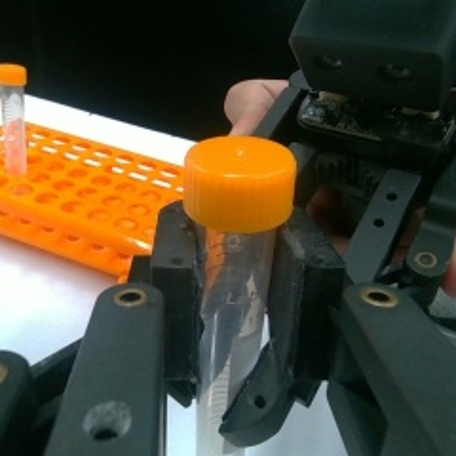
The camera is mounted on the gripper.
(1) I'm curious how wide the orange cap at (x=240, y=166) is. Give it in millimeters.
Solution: 21mm.
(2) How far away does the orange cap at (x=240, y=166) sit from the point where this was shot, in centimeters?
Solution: 7.9cm.
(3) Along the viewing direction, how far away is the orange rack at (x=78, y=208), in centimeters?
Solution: 31.5cm.
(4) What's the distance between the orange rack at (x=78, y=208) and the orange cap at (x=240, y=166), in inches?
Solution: 10.0in.
